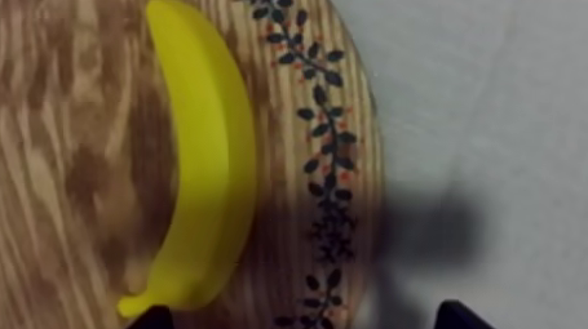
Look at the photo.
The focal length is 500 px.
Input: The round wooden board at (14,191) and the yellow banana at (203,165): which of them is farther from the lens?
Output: That's the round wooden board.
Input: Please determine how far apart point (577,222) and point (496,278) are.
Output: The distance is about 5.1 cm.
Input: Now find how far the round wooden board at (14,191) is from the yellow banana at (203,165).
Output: Somewhere around 12.8 cm.
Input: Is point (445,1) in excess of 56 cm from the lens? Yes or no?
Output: No
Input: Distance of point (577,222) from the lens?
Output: Maybe 22.0 cm.
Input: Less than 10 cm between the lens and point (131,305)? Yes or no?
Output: No
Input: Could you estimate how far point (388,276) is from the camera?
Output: Its depth is about 23.0 cm.
